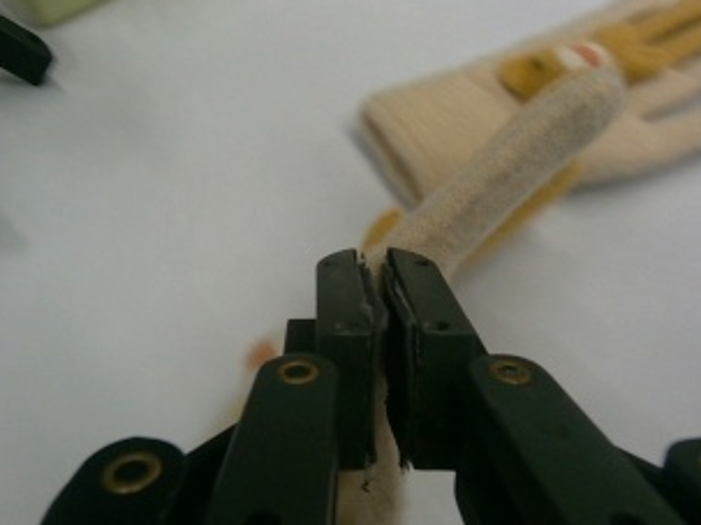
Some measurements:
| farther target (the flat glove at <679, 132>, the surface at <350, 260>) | The flat glove at <679, 132>. |
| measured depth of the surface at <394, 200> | 21.1 centimetres. |
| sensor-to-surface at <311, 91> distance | 24.1 centimetres. |
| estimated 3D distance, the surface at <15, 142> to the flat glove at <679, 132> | 28.8 centimetres. |
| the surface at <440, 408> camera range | 7.8 centimetres. |
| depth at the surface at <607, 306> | 19.0 centimetres. |
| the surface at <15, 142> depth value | 22.0 centimetres. |
